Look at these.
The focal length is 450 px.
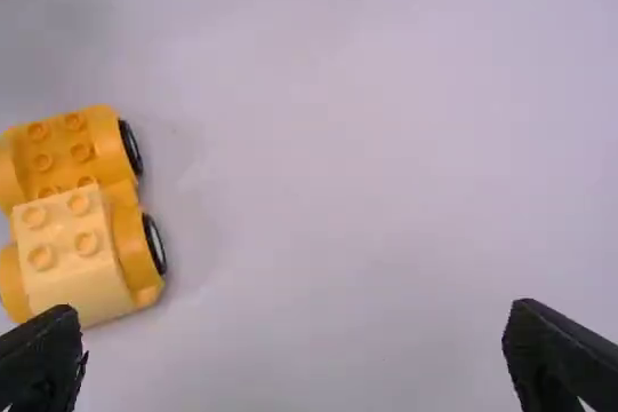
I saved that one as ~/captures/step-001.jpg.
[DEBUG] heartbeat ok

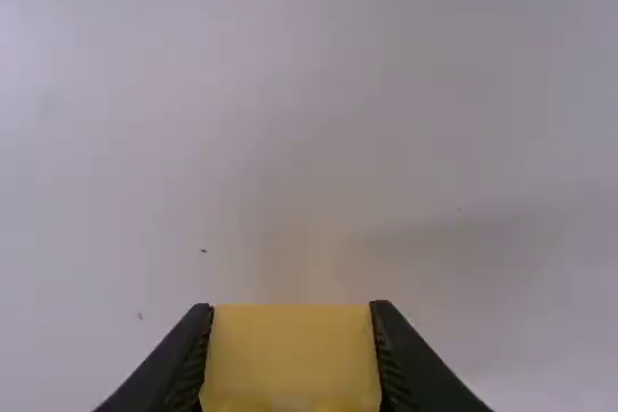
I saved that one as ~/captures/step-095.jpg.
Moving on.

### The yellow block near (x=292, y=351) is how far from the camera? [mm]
81 mm.

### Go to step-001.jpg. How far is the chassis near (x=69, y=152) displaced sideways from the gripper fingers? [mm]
Left by 99 mm.

